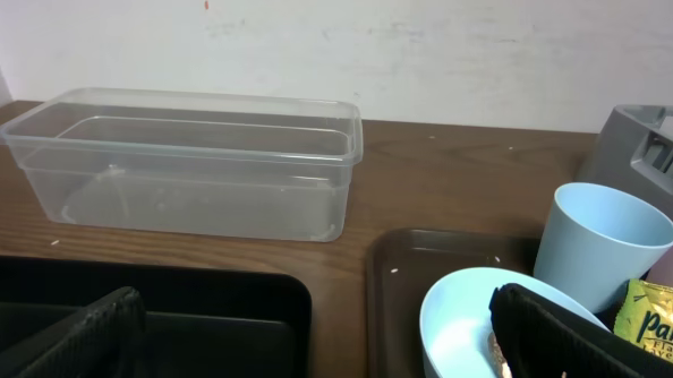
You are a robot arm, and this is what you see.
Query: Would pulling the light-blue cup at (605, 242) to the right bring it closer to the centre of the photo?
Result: no
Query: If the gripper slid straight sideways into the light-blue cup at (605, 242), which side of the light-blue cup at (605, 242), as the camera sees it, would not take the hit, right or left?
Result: right
